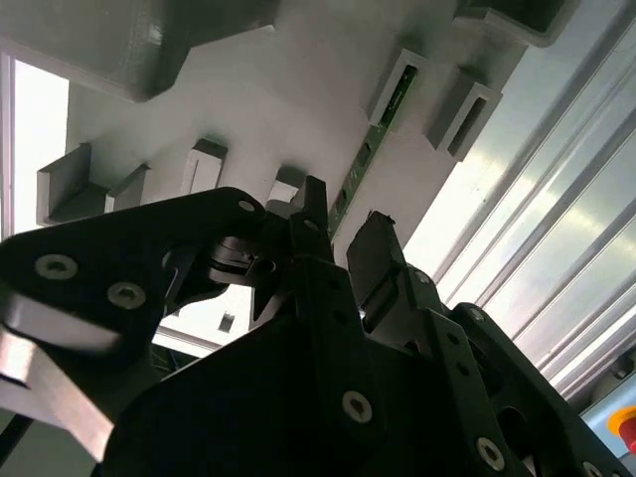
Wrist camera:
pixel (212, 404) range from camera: 6.3 cm
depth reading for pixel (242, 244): 10.5 cm
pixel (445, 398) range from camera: 7.6 cm
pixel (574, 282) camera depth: 26.3 cm
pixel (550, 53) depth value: 19.1 cm
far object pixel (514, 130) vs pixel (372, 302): pixel (514, 130)
